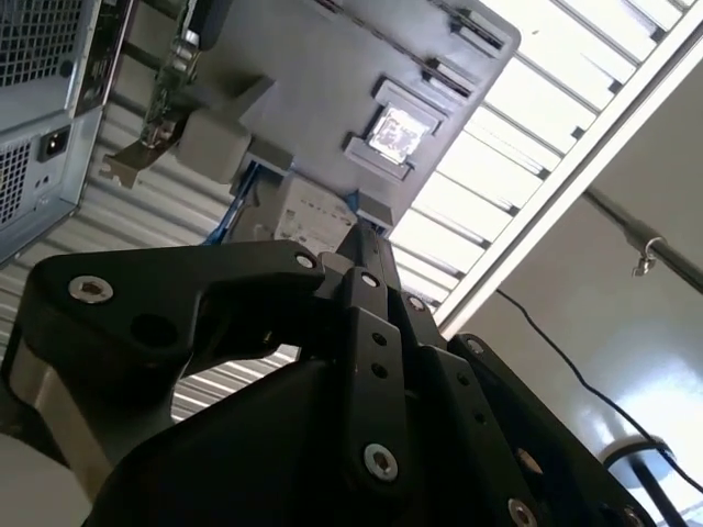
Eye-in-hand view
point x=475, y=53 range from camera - 12.1 inches
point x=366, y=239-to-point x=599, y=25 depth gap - 6.3 inches
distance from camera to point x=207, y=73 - 12.5 inches
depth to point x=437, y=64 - 12.3 inches
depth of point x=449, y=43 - 12.0 inches
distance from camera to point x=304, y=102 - 12.9 inches
